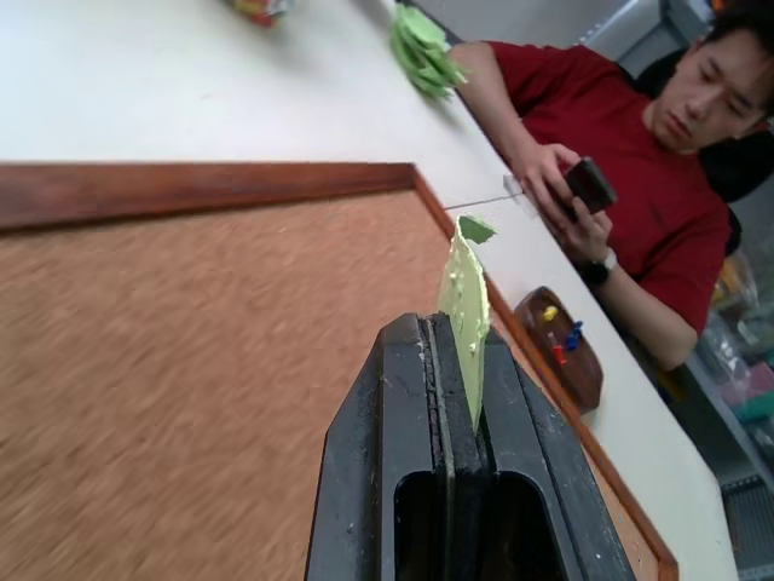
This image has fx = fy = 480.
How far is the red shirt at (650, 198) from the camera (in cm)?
89.1
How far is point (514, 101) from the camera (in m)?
0.897
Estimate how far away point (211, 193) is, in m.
0.170
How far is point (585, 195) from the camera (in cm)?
66.2
